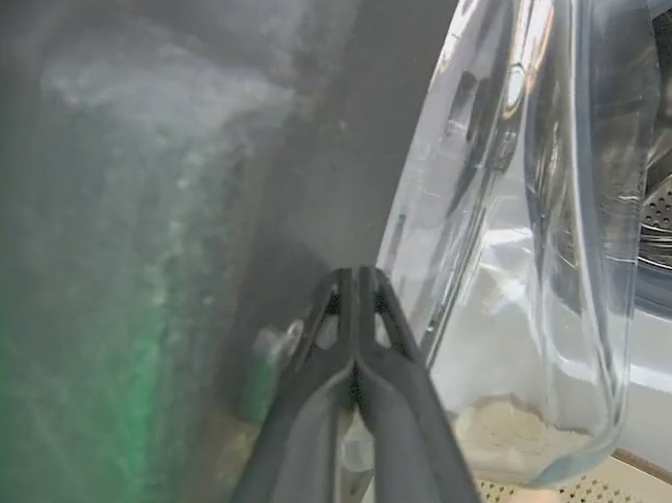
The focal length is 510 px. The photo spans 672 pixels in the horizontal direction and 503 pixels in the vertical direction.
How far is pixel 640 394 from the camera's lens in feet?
1.70

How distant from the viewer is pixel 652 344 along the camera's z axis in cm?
50.9

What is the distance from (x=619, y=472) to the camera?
0.55m

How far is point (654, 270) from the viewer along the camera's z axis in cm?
49.4

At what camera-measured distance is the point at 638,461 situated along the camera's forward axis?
53.9 centimetres
